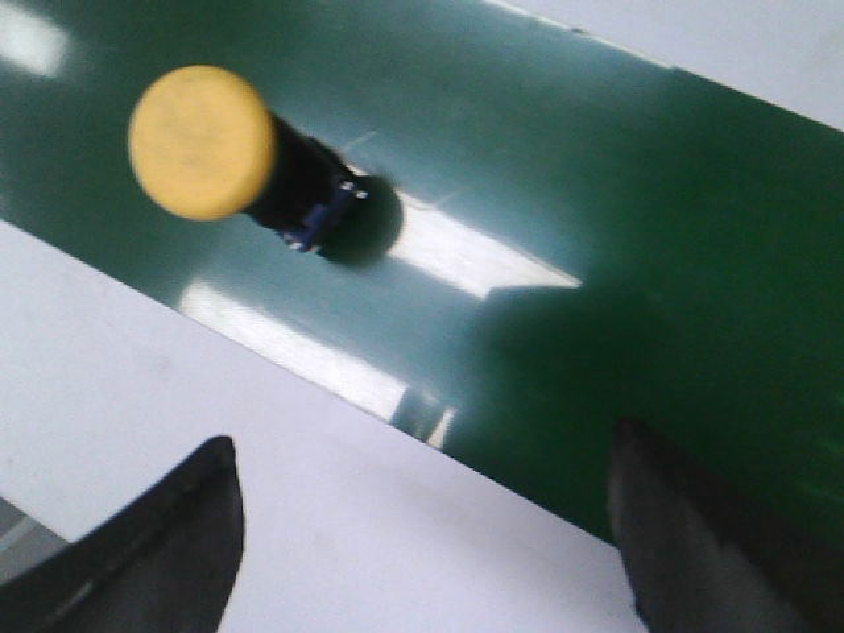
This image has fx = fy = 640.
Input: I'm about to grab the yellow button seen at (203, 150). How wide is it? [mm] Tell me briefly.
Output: Something like 35 millimetres.
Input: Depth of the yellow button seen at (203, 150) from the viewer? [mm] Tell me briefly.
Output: Approximately 147 millimetres.
